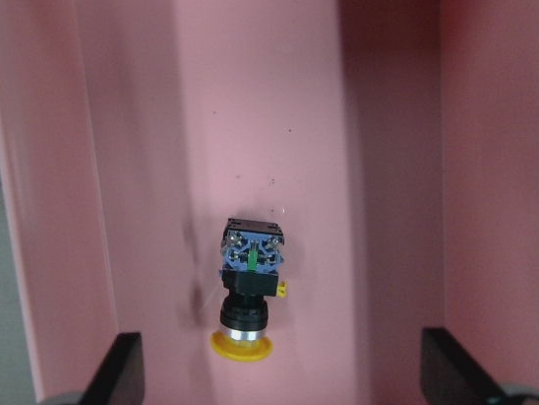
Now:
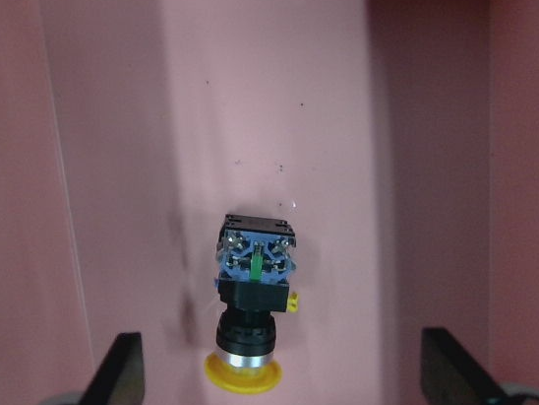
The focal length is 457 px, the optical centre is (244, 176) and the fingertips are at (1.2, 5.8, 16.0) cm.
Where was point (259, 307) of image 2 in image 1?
[255, 292]
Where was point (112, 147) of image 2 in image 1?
[137, 164]
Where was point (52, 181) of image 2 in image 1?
[90, 191]
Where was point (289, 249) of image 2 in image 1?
[279, 246]
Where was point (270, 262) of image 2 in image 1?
[264, 256]
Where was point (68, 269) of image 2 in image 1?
[101, 263]
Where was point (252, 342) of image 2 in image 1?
[249, 320]
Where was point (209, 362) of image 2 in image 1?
[213, 337]
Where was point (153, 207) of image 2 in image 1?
[170, 212]
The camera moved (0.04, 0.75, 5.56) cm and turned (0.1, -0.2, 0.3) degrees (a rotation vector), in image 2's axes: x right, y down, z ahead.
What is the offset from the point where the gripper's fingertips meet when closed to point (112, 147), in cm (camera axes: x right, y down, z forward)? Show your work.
In image 1: (137, 164)
Lens distortion: small
Without the rotation = (137, 164) rotated by (-0.1, 0.2, -0.3) degrees = (139, 165)
Parallax in x = 139 - 112 = 27 px
Pixels from centre = 139 - 244 = -105 px
Depth = (focal length * move right - pixels from centre * move ahead) / parallax = (457 * 0.04 - (-105) * 5.56) / 27 = (18.28 - (-583.8)) / 27 = 602.08 / 27 = 22.3 cm
Right of the camera = (x - centre x) * depth / focal length = (112 - 244) * 22.3 / 457 = -6.4 cm
Down from the camera = (y - centre y) * depth / focal length = (147 - 176) * 22.3 / 457 = -1.4 cm
Offset = (right, down, depth) - fingertips = (-6.4, -1.4, 22.3) - (1.2, 5.8, 16.0) = (-7.6, -7.2, 6.3) cm
Between the fingers? no
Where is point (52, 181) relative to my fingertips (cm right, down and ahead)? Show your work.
In image 1: (90, 191)
Lens distortion: small
Without the rotation = (90, 191) rotated by (-0.1, 0.2, -0.3) degrees = (92, 193)
Parallax in x = 92 - 52 = 40 px
Pixels from centre = 92 - 244 = -152 px
Depth = (focal length * move right - pixels from centre * move ahead) / parallax = (457 * 0.04 - (-152) * 5.56) / 40 = (18.28 - (-845.12)) / 40 = 863.4 / 40 = 21.6 cm
Right of the camera = (x - centre x) * depth / focal length = (52 - 244) * 21.6 / 457 = -9.1 cm
Down from the camera = (y - centre y) * depth / focal length = (181 - 176) * 21.6 / 457 = 0.2 cm
Offset = (right, down, depth) - fingertips = (-9.1, 0.2, 21.6) - (1.2, 5.8, 16.0) = (-10.3, -5.6, 5.6) cm
Between the fingers? no
